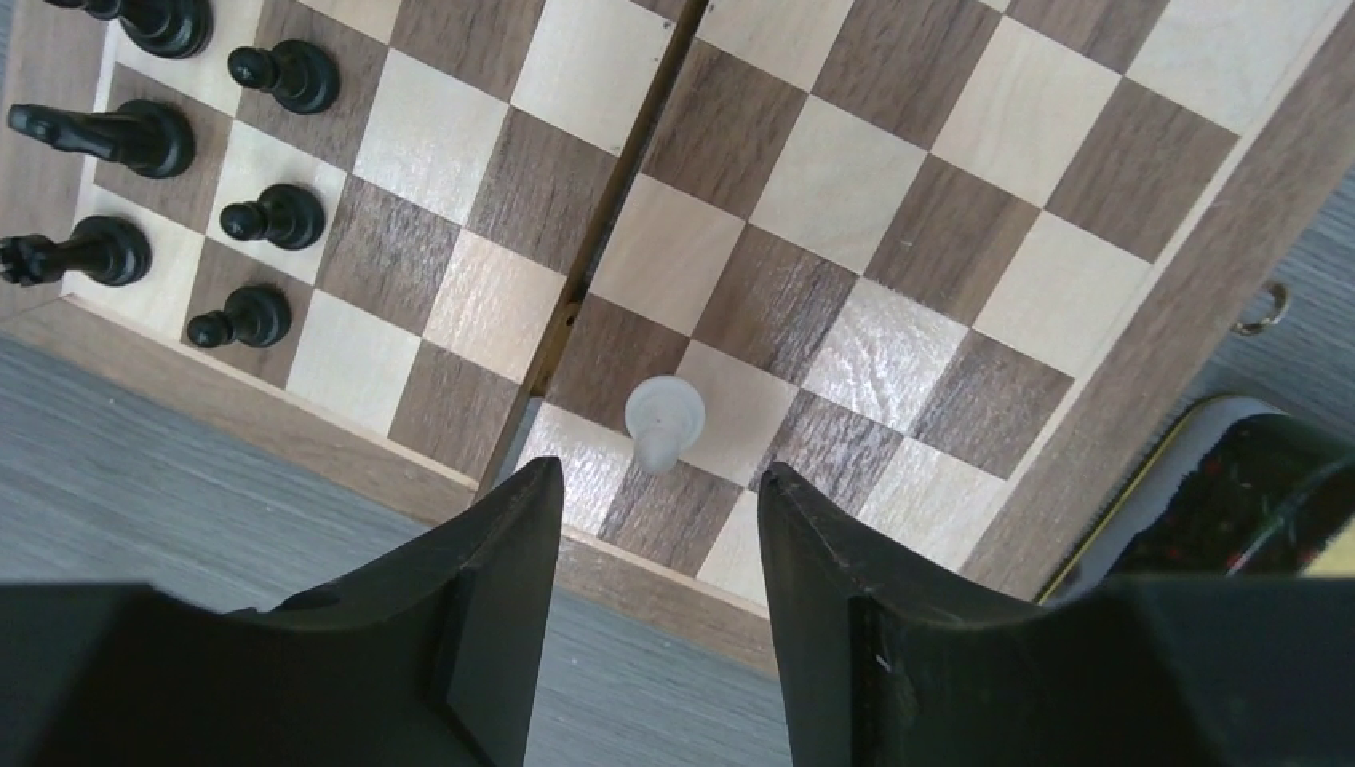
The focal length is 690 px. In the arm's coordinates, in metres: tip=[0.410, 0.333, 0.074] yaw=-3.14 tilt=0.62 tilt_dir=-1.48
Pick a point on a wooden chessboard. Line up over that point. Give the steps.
Wooden chessboard: pixel (1098, 147)
Where the gripper would land: (661, 446)
Offset right in the image ≈ 0.097 m
Offset up in the image ≈ 0.069 m
Image right, in the arm's axes = (cos(yaw), sin(yaw)) = (cos(-3.14), sin(-3.14)) = (-1.000, -0.002)
Image up, in the arm's axes = (-sin(yaw), cos(yaw)) = (0.002, -1.000)
Move = offset right · image right + offset up · image up = 0.097 · (-1.000, -0.002) + 0.069 · (0.002, -1.000) = (-0.097, -0.069) m
Goal = tip + move = (0.410, 0.333) + (-0.097, -0.069) = (0.313, 0.264) m
Distance to move = √((-0.097)² + (-0.069)²) = 0.119 m
Lined up to begin with (within 0.02 m)? 0.119 ≥ 0.02, so no
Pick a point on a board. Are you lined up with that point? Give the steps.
Board: pixel (938, 166)
Where the gripper would land: (661, 446)
Offset right in the image ≈ 0.062 m
Offset up in the image ≈ 0.065 m
Image right, in the arm's axes = (cos(yaw), sin(yaw)) = (cos(-3.14), sin(-3.14)) = (-1.000, -0.002)
Image up, in the arm's axes = (-sin(yaw), cos(yaw)) = (0.002, -1.000)
Move = offset right · image right + offset up · image up = 0.062 · (-1.000, -0.002) + 0.065 · (0.002, -1.000) = (-0.062, -0.065) m
Goal = tip + move = (0.410, 0.333) + (-0.062, -0.065) = (0.348, 0.268) m
Distance to move = √((-0.062)² + (-0.065)²) = 0.090 m
Lined up (within 0.02 m)? 0.090 ≥ 0.02, so no
